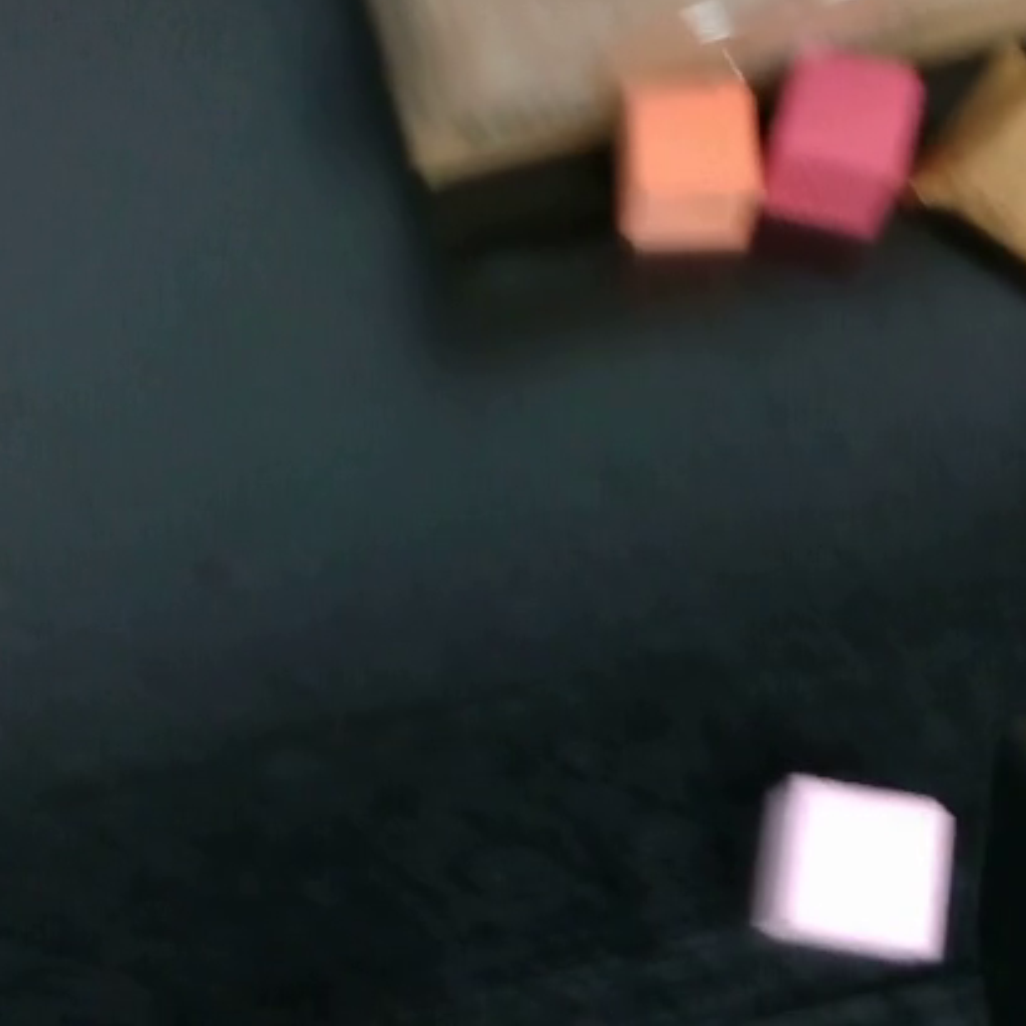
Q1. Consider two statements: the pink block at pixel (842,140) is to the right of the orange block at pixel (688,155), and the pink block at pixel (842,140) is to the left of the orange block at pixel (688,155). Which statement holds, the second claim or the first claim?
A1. the first claim

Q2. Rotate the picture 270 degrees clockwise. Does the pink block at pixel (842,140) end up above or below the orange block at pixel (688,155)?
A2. above

